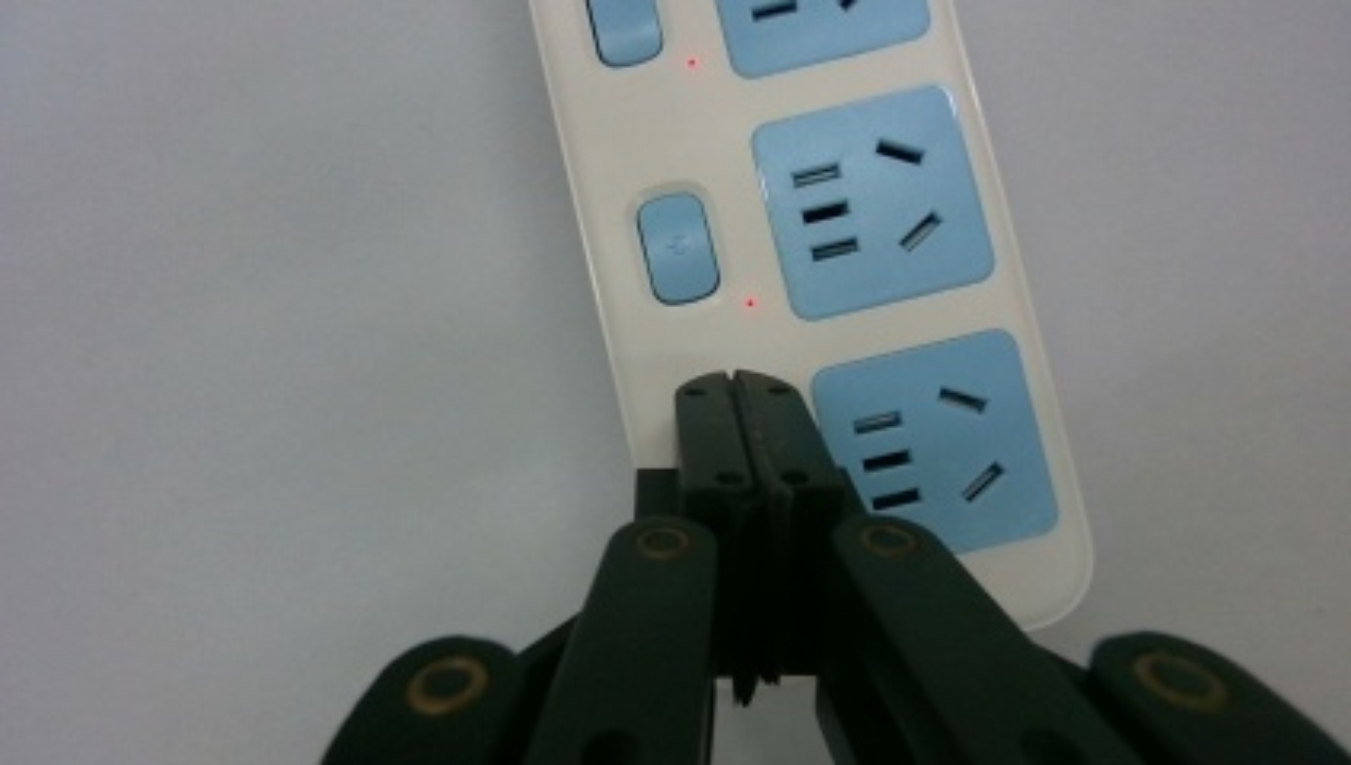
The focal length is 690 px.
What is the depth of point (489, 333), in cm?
14.6
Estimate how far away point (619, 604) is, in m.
0.062
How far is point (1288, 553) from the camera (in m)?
0.137
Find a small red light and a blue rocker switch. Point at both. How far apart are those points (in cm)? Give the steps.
Small red light: at (750, 301), depth ≈ 11.5 cm
Blue rocker switch: at (677, 250), depth ≈ 11.6 cm
Offset across the image ≈ 1.5 cm
Depth offset = 11.6 - 11.5 = 0.1 cm
Total distance = sqrt(offset across the image^2 + depth offset^2) = sqrt(1.5^2 + 0.1^2) = 1.5 cm
